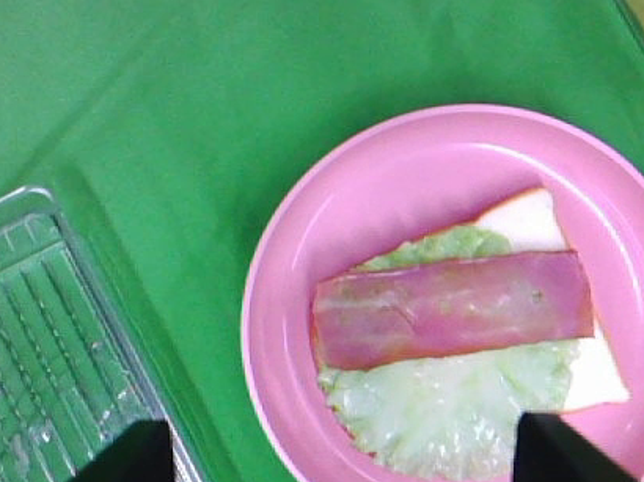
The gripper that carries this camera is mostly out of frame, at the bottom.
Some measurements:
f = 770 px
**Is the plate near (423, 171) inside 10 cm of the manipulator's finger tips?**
no

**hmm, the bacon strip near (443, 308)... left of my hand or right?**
right

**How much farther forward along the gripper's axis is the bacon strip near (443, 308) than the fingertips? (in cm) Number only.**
21.7

